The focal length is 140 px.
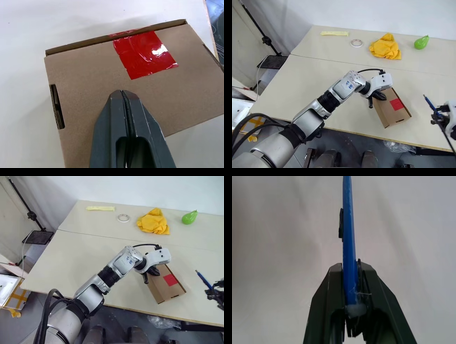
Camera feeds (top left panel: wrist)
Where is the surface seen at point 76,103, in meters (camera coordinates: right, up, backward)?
(-0.025, -0.013, -0.097)

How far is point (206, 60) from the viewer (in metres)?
0.119

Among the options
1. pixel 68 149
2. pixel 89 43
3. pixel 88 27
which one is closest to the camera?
pixel 68 149

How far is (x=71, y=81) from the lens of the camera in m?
0.104

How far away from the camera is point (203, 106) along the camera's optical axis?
0.101 meters

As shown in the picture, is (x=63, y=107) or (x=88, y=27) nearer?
(x=63, y=107)

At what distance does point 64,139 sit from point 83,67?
0.054 meters

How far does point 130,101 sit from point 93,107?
28 mm

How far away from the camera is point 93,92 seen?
0.101 meters

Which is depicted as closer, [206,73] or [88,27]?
[206,73]

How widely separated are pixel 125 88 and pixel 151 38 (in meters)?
0.058

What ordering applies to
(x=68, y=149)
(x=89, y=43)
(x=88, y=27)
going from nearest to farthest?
(x=68, y=149) < (x=89, y=43) < (x=88, y=27)

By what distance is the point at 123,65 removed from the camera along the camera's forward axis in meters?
0.113

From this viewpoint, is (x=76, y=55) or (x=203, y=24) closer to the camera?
(x=76, y=55)

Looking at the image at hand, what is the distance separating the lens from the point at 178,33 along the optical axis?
0.131 meters

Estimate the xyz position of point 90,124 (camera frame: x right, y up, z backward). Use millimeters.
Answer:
(-14, -26, -90)

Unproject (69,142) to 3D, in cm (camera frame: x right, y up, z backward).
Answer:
(-2.6, -3.6, -8.5)

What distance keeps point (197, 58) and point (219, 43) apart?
119mm

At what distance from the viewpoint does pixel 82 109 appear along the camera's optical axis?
0.095 m

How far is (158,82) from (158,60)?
22 millimetres

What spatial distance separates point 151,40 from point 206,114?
76mm

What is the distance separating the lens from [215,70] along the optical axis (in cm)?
11.4

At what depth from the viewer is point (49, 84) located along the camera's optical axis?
102mm
